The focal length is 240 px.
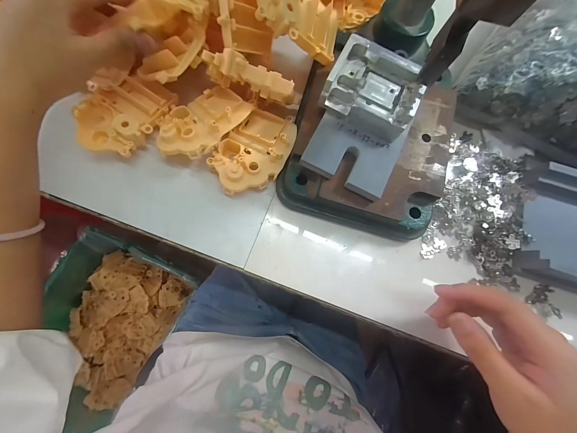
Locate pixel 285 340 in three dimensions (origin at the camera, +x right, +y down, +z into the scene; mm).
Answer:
(-4, 178, 351)

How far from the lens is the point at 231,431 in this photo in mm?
199

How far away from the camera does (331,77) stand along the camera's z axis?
205mm

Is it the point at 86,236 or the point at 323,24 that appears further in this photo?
the point at 86,236

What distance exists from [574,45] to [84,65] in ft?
1.463

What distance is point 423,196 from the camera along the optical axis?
0.812ft

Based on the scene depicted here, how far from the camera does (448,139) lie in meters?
0.249

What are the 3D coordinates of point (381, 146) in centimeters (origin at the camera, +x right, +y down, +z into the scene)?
(8.7, -6.6, 22.8)

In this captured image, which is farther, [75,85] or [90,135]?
[90,135]

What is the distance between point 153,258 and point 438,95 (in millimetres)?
813

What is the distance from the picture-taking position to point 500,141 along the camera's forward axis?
29.4 cm

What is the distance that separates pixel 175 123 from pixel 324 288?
0.217m

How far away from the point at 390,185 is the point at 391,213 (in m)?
0.028

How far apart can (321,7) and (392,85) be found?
11.8 centimetres

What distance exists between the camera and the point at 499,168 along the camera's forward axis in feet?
0.931

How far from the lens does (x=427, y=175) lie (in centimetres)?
24.0

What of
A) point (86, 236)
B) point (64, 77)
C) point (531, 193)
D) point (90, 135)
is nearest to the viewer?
point (64, 77)

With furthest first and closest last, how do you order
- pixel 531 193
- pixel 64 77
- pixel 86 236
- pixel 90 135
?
pixel 86 236 → pixel 531 193 → pixel 90 135 → pixel 64 77

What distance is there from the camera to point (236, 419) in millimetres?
217

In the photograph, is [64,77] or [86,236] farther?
[86,236]

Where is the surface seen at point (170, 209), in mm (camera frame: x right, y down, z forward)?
(-123, -7, 255)

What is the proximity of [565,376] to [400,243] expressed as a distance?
0.142 metres

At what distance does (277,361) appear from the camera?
0.300m
